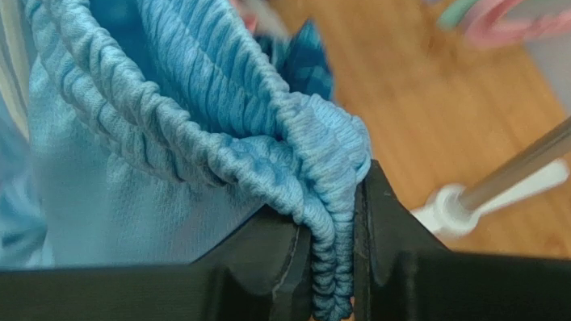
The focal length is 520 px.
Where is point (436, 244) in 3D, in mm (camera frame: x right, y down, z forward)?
(24, 13, 83)

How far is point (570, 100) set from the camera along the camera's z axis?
711mm

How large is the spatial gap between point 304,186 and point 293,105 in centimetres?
1.7

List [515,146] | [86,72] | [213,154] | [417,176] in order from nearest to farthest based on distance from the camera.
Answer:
[213,154] < [86,72] < [417,176] < [515,146]

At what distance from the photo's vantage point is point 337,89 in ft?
2.014

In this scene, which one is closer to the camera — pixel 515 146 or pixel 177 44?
pixel 177 44

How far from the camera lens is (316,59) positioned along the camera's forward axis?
45.3 cm

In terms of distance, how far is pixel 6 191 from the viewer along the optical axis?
1.221 feet

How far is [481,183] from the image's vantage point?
0.526m

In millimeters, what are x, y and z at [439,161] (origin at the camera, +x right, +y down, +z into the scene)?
(187, 1, 618)

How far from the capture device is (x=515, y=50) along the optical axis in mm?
716

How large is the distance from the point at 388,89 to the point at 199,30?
0.540 m

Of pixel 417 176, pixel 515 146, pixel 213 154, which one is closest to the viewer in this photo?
pixel 213 154

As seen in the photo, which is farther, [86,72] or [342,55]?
[342,55]

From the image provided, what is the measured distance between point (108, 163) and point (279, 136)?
60 millimetres

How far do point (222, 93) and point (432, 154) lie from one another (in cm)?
53.9

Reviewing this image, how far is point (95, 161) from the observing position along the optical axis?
0.493 feet

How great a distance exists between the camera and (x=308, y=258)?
0.282 feet

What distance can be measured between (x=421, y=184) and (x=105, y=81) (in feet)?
1.724

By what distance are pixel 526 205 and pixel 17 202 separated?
547mm

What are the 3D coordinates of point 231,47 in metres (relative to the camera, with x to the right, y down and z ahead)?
(-0.011, -0.025, 0.112)

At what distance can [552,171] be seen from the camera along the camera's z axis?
634 mm

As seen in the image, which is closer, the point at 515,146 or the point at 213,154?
the point at 213,154
